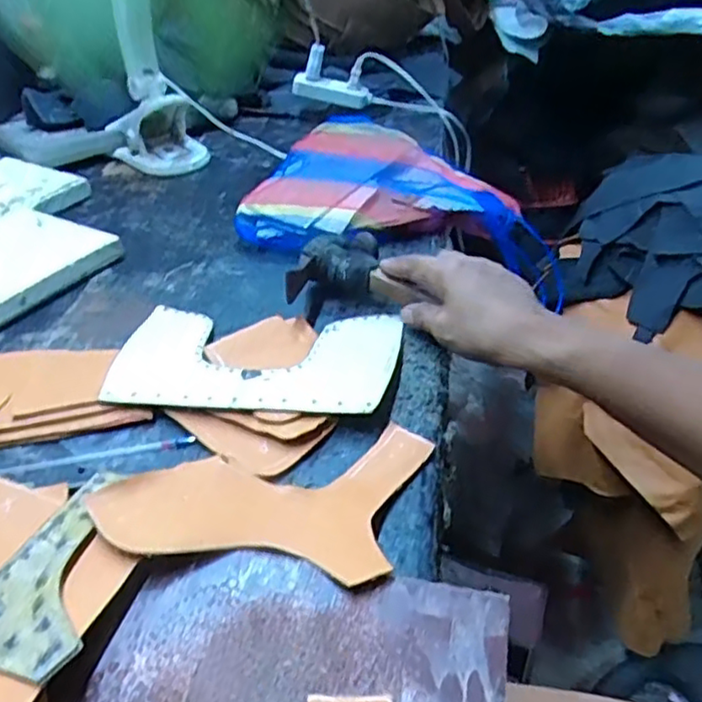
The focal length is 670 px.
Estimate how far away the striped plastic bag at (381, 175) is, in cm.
68.9
